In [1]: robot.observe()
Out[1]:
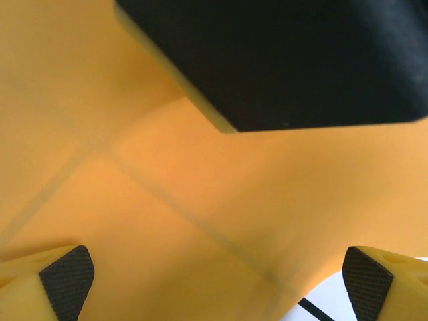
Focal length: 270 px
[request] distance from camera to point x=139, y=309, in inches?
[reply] 3.9
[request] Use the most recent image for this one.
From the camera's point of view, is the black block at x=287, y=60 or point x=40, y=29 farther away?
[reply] point x=40, y=29
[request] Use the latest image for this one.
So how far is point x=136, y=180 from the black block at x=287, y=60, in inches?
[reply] 3.1
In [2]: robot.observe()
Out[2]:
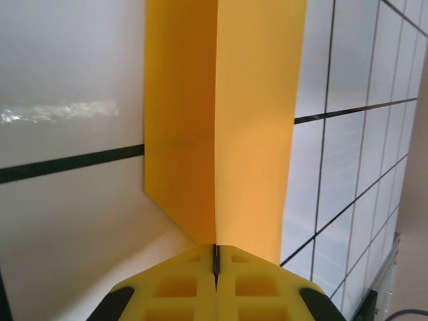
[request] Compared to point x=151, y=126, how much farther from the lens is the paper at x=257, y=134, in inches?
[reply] 1.8
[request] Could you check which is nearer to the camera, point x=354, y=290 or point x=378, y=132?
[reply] point x=378, y=132
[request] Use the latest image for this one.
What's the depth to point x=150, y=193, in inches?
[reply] 3.8
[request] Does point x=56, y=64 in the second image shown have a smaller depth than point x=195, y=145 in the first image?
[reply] Yes.
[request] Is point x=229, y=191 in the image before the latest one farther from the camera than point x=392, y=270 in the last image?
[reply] No.
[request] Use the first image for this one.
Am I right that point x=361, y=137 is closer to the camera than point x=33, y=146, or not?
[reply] No.
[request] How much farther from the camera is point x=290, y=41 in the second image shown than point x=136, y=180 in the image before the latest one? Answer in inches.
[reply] 1.7
